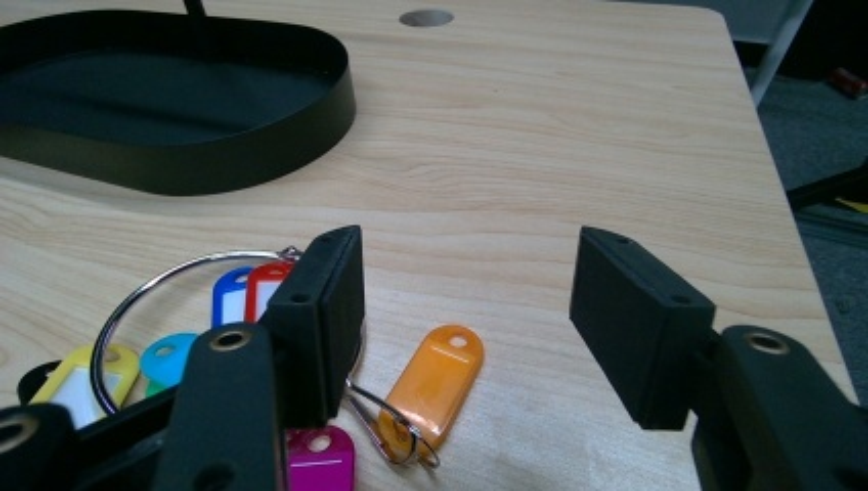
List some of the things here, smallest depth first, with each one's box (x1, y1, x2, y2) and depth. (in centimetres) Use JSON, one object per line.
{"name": "magenta key tag", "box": [287, 426, 354, 491], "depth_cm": 12.5}
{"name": "yellow key tag", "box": [31, 344, 139, 430], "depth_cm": 13.7}
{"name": "metal key ring", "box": [344, 321, 440, 468], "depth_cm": 13.7}
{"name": "orange key tag", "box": [379, 325, 483, 450], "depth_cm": 14.0}
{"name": "blue key tag", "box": [139, 333, 197, 395], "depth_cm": 14.9}
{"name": "red key tag", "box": [244, 262, 293, 323], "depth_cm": 17.3}
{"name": "blue key tag", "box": [211, 266, 254, 327], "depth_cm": 17.3}
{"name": "metal key ring", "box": [88, 246, 301, 415], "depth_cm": 18.5}
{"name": "black oval tray", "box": [0, 10, 356, 194], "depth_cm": 29.8}

